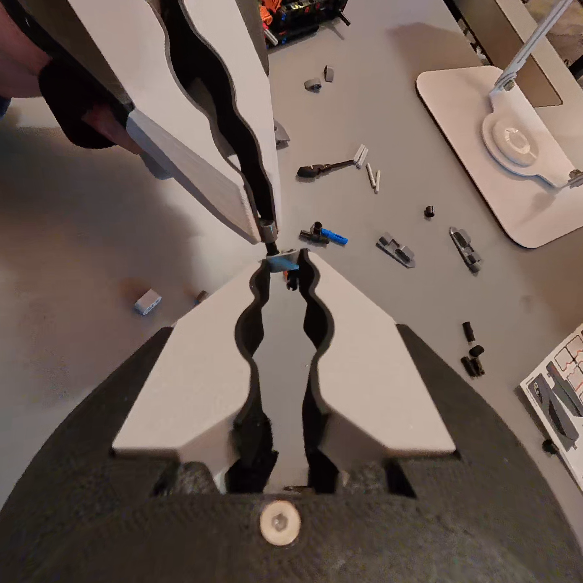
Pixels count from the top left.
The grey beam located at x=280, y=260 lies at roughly 14.7 centimetres from the camera.
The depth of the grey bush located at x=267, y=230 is 14.4 centimetres.
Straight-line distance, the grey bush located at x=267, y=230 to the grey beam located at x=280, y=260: 1.4 centimetres.
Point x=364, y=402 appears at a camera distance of 7.3 centimetres.
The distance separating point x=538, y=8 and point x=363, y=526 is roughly 358.1 centimetres.
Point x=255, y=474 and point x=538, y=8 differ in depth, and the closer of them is point x=255, y=474.
